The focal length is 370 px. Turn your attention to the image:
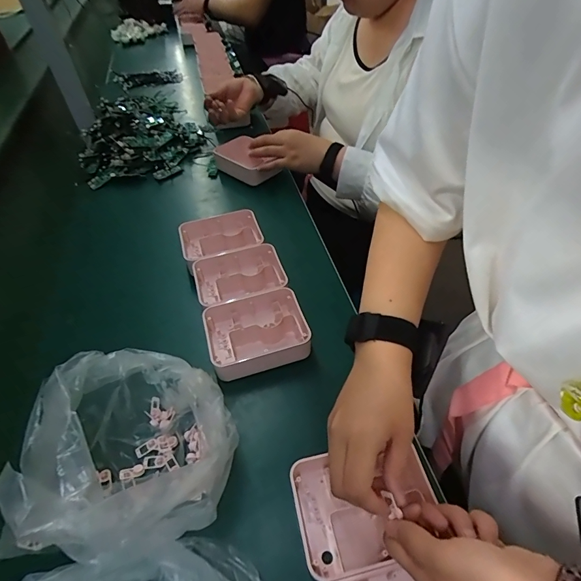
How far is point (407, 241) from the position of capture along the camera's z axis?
12.85 inches

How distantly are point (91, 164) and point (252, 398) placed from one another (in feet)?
2.136

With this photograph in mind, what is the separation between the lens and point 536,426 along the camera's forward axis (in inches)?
11.07

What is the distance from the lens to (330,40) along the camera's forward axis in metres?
0.855

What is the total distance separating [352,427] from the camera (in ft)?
0.893

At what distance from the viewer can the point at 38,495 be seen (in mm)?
233

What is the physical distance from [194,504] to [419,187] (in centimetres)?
31.0

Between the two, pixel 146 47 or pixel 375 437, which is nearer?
pixel 375 437

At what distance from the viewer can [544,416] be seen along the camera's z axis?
0.908 ft

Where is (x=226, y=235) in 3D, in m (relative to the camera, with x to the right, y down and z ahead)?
(-0.105, -0.090, 0.612)

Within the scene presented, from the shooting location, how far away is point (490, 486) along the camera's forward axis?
341 mm

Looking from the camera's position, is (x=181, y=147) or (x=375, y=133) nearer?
(x=375, y=133)

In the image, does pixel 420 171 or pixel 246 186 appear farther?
pixel 246 186

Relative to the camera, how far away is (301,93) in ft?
3.054

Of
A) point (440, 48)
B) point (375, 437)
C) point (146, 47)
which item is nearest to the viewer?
point (440, 48)

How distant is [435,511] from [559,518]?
94 millimetres

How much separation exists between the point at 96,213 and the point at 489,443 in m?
0.777

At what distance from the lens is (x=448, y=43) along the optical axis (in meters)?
0.223

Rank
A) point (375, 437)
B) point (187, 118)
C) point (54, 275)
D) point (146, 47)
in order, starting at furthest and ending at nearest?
point (146, 47)
point (187, 118)
point (54, 275)
point (375, 437)

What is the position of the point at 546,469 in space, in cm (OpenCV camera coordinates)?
(19.0, 13.3, 27.7)

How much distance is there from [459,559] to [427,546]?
0.84 inches

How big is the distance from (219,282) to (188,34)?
4.204 ft

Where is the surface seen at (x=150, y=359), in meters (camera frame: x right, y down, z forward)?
(-0.155, 0.076, 0.414)
